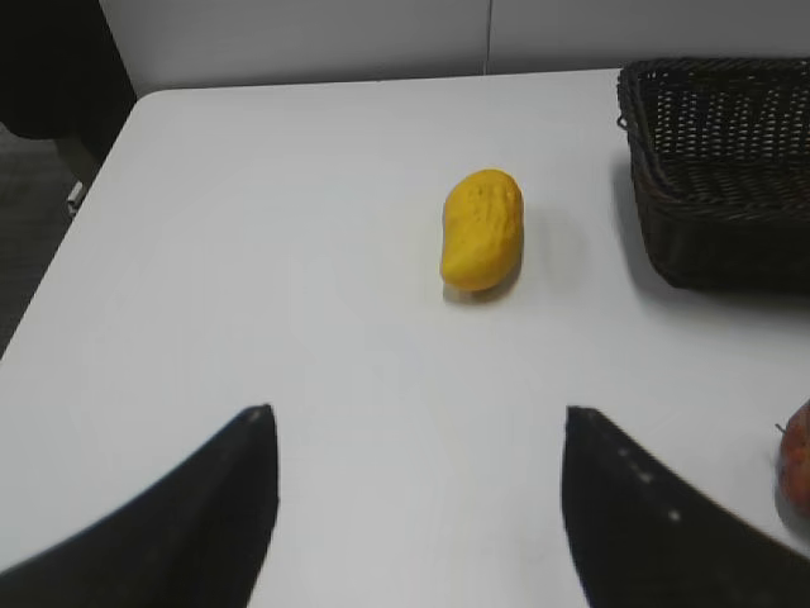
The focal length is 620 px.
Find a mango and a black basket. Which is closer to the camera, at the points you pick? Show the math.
Mango: pixel (481, 229), depth ≈ 44.2 cm
Black basket: pixel (722, 164), depth ≈ 53.6 cm
Depths: 44.2 < 53.6
Closer to the camera: mango
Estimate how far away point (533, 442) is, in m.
0.387
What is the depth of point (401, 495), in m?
0.368
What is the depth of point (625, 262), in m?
0.483
